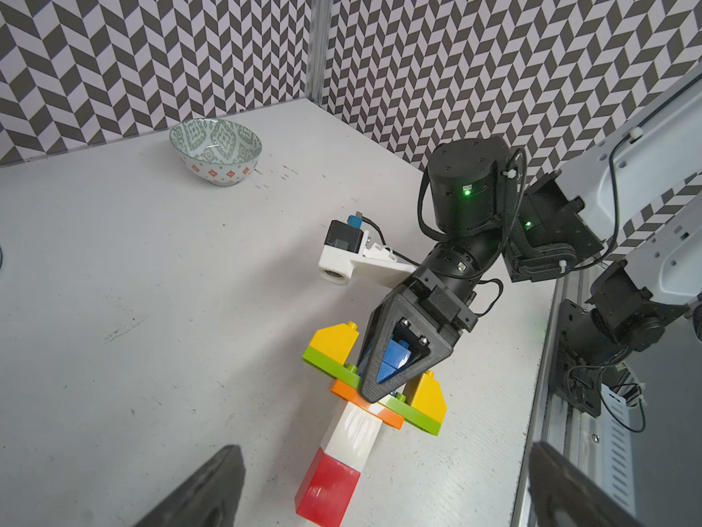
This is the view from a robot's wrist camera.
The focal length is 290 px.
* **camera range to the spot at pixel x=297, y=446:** 26 cm
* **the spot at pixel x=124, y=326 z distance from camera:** 30 cm
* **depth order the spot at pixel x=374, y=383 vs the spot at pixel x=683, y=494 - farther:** the spot at pixel x=683, y=494
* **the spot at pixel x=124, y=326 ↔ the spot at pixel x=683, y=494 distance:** 64 cm
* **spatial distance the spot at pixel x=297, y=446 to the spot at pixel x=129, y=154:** 46 cm
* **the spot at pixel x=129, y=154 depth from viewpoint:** 46 cm
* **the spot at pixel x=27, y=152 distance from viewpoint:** 40 cm
